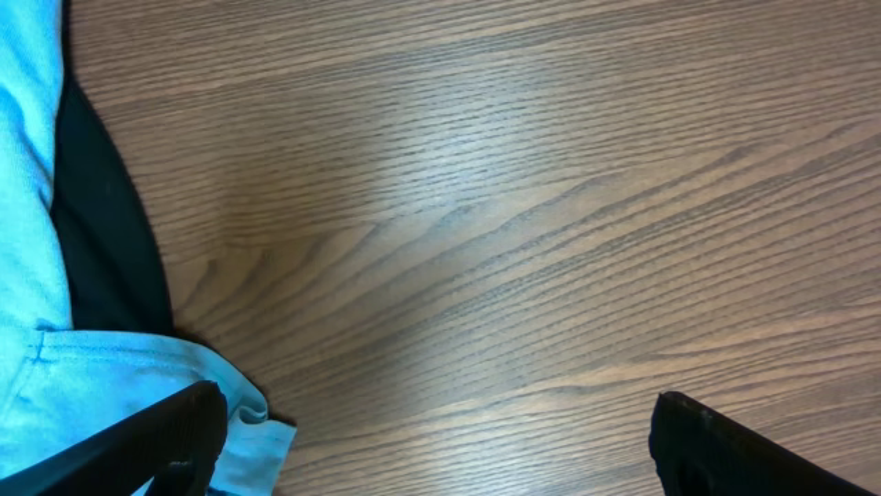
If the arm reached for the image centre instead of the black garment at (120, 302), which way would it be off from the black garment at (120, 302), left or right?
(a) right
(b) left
(a) right
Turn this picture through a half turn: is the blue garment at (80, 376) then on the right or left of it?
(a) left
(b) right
(b) right
